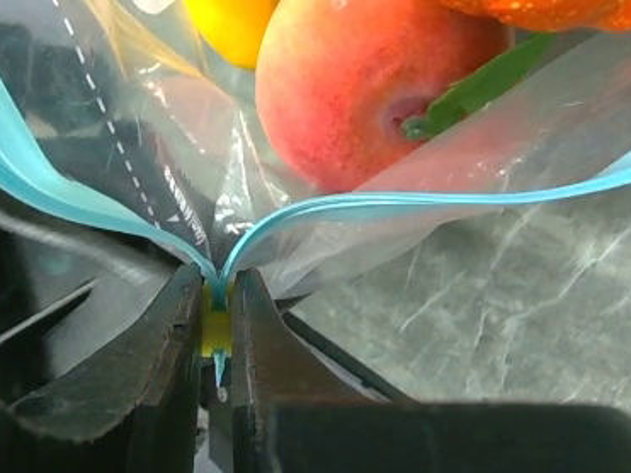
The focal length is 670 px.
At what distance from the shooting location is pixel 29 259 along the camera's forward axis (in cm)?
19.6

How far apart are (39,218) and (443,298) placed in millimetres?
188

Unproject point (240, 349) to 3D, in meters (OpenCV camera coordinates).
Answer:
(-0.011, 0.017, 0.101)

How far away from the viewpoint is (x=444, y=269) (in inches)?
11.99

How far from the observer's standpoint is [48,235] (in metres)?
0.175

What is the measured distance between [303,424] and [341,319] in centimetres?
33.4

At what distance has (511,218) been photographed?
10.79 inches

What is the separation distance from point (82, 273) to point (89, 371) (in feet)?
0.322

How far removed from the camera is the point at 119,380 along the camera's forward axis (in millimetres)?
83

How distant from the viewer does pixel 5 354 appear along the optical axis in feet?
0.634

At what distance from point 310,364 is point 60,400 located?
0.033 metres

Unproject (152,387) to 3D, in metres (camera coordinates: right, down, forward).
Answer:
(-0.020, 0.018, 0.081)

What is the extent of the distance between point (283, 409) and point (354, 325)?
32.6cm

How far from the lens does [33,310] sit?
19.9 centimetres

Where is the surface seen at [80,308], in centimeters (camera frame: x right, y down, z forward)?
(-6.5, 2.0, 18.1)

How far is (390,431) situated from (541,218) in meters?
0.245

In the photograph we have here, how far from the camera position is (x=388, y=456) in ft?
0.110

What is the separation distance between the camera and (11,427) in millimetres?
35
